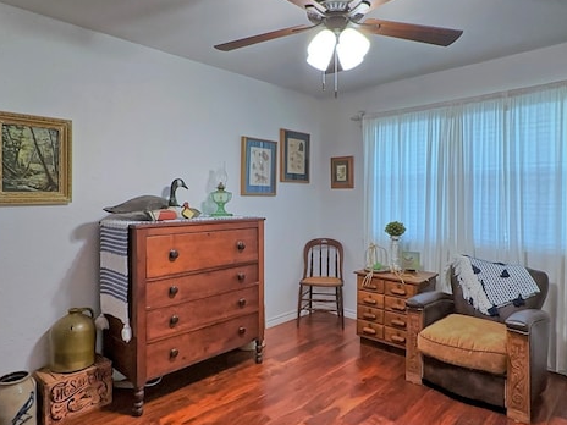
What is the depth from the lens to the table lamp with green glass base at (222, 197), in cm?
335.2
